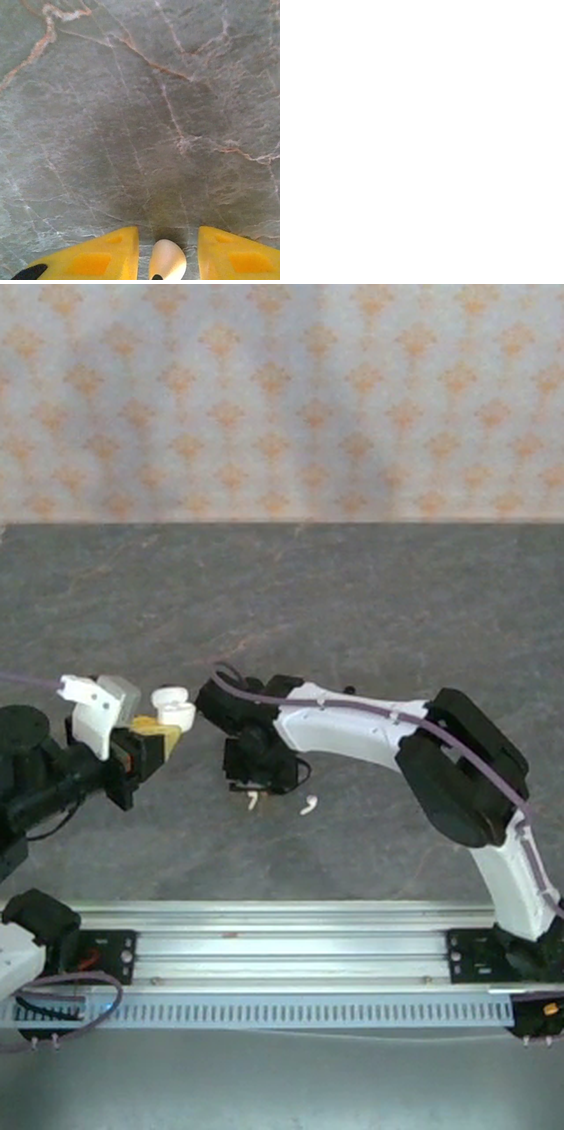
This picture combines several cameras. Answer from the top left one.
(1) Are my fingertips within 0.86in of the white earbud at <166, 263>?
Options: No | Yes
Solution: Yes
